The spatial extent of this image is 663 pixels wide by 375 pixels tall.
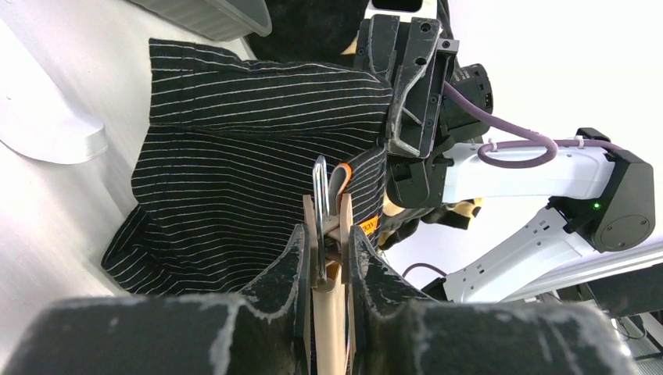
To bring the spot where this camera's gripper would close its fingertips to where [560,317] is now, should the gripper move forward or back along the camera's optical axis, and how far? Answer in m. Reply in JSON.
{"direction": "back", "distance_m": 0.116}

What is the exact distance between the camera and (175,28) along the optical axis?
32.8 cm

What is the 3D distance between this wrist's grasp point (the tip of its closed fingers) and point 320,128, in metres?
0.060

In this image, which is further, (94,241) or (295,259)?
(94,241)

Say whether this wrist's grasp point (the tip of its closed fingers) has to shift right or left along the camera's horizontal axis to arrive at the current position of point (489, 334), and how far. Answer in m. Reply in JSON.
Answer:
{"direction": "right", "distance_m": 0.016}

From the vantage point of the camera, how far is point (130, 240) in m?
0.197

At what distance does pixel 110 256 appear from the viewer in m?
0.181

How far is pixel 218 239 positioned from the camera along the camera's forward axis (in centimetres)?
21.7

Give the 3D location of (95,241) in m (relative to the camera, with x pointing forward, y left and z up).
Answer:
(0.178, 0.129, -0.028)

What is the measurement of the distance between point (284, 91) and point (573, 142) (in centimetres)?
36.4

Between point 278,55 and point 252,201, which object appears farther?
point 278,55

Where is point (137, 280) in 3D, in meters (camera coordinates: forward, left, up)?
(0.195, 0.116, -0.053)

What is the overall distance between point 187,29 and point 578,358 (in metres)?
0.405

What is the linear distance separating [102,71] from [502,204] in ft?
2.595

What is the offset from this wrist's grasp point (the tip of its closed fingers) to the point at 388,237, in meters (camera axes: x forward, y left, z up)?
(0.536, -0.106, -0.081)

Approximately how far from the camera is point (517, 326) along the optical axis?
32mm

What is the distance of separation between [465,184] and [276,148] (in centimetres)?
25.9

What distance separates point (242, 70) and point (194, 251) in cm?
11.9

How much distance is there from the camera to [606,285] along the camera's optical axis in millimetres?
865

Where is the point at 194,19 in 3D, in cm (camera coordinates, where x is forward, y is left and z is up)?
(32.2, 13.7, 16.2)

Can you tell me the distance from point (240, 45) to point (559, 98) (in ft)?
2.086

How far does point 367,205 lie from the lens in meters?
0.180

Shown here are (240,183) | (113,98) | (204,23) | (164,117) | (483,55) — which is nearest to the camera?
(164,117)

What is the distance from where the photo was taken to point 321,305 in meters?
0.138

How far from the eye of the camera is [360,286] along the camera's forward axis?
0.083 metres

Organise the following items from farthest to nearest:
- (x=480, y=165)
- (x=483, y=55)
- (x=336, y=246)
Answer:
(x=483, y=55) > (x=480, y=165) > (x=336, y=246)
